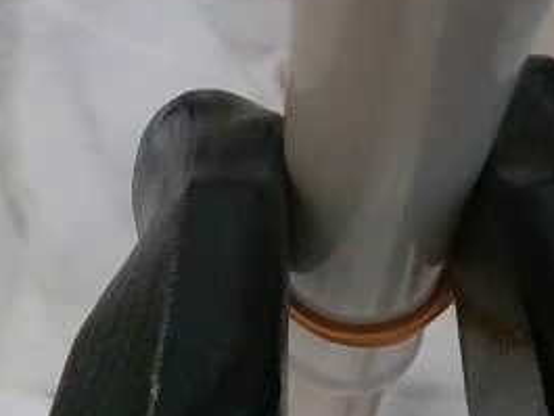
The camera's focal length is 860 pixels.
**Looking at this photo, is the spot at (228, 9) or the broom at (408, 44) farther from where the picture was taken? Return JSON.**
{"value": "spot at (228, 9)"}

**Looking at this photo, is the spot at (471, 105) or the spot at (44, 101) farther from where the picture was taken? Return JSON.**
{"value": "spot at (44, 101)"}

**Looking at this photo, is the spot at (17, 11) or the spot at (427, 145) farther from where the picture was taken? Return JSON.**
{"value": "spot at (17, 11)"}

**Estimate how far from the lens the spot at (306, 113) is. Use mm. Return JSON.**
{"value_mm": 78}

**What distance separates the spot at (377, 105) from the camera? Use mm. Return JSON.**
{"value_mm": 70}

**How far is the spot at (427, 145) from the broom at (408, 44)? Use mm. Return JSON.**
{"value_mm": 12}

